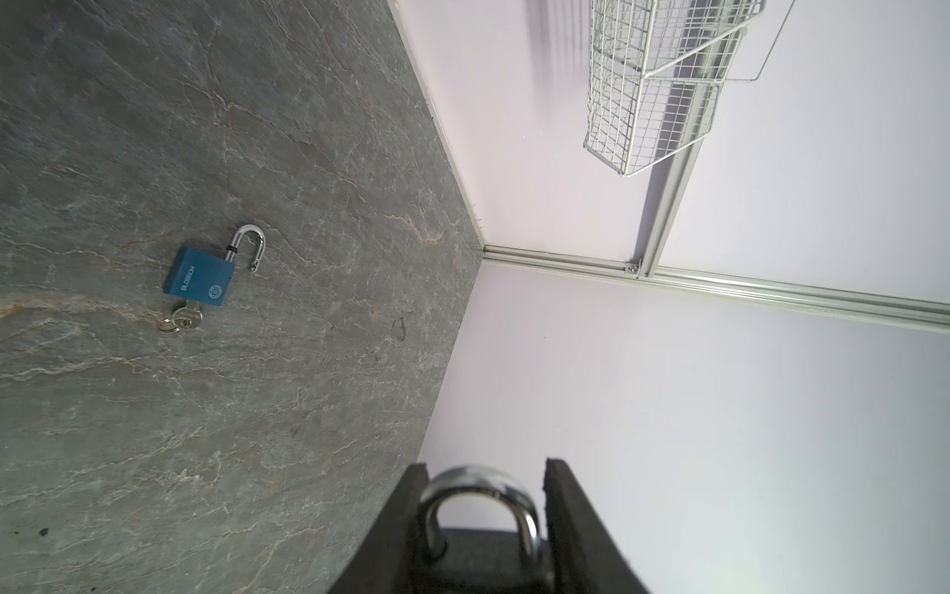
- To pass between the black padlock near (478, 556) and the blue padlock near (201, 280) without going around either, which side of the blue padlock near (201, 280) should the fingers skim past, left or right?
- right
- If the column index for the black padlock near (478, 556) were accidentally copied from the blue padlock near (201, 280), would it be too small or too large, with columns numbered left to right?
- too small
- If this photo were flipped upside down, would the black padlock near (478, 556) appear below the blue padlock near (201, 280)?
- no
